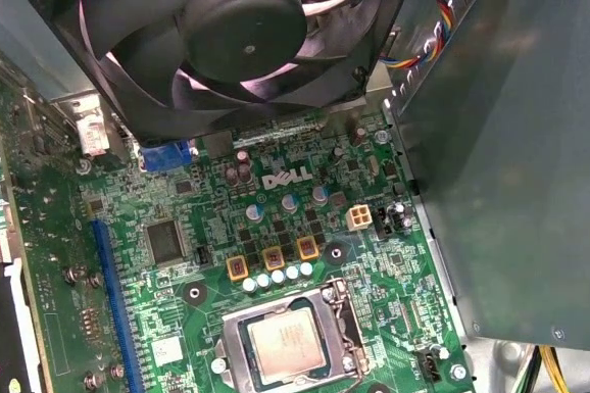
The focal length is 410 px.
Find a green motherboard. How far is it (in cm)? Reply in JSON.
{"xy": [213, 244], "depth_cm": 20.8}
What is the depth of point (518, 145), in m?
0.143
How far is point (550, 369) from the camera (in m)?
0.190
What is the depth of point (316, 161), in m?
0.220
